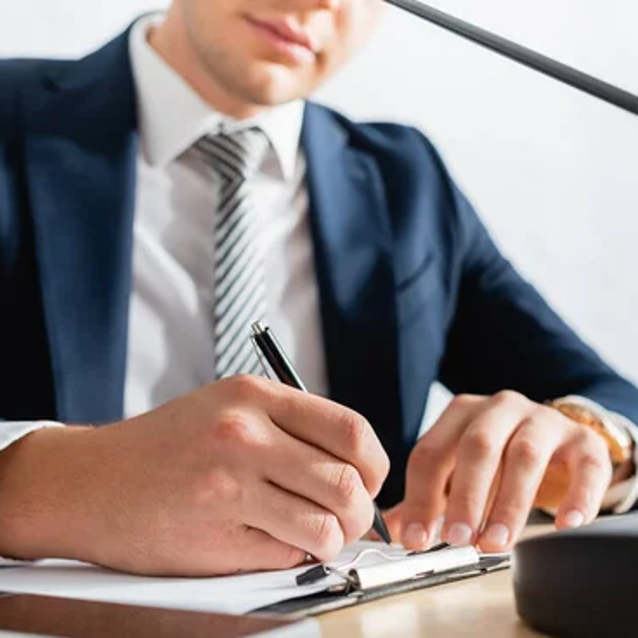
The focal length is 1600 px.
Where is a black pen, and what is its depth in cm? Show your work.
Location: (297, 384)
Edges: (255, 323), (390, 541)
Apparent size = sqrt((390 - 255)^2 + (541 - 323)^2) = 256 px
Physical size: about 11.8 cm
Depth = focal length * physical size / apparent size = 1600 * 11.8 / 256 = 73.8 cm
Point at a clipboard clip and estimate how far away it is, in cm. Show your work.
Location: (397, 566)
Edges: (297, 578), (507, 557)
Apparent size = sqrt((507 - 297)^2 + (578 - 557)^2) = 211 px
Physical size: about 8.3 cm
Depth = focal length * physical size / apparent size = 1600 * 8.3 / 211 = 62.9 cm
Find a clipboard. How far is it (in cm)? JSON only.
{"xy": [227, 590], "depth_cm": 61.7}
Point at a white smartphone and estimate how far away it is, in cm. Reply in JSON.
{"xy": [108, 637], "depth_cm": 51.4}
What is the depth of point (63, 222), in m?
0.985
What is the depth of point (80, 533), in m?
0.687
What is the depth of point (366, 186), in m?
1.149
